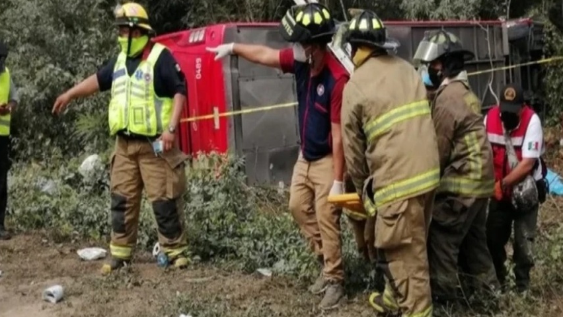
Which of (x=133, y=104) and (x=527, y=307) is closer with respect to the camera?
(x=527, y=307)

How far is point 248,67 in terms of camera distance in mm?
8936

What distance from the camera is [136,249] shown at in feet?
21.3

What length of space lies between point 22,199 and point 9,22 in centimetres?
444

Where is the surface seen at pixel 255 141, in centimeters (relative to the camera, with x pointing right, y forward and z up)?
(-29, 893, 19)

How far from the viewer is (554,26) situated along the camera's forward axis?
1397 centimetres

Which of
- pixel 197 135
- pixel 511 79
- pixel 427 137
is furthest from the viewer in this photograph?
pixel 511 79

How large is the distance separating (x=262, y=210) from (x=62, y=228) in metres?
1.90

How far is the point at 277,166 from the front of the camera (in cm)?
915

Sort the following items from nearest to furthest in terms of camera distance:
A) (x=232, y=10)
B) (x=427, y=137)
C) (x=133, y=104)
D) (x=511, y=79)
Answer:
(x=427, y=137)
(x=133, y=104)
(x=511, y=79)
(x=232, y=10)

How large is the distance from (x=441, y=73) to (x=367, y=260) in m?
1.40

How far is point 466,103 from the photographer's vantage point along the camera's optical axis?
453 cm

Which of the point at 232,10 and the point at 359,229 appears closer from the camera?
the point at 359,229

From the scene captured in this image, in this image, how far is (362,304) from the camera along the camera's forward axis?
197 inches

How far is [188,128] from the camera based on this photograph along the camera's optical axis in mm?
9415

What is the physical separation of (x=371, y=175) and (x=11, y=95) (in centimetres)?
395

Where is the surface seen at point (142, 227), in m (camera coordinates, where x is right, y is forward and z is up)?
(-1.17, 6.75, -0.58)

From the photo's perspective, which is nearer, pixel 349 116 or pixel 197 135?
pixel 349 116

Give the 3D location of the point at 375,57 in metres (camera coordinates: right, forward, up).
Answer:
(0.52, 4.39, 0.55)

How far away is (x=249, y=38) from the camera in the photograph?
8.98m

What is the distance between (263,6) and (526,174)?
10.0m

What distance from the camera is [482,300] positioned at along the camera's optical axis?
15.7ft

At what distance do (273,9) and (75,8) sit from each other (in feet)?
12.4
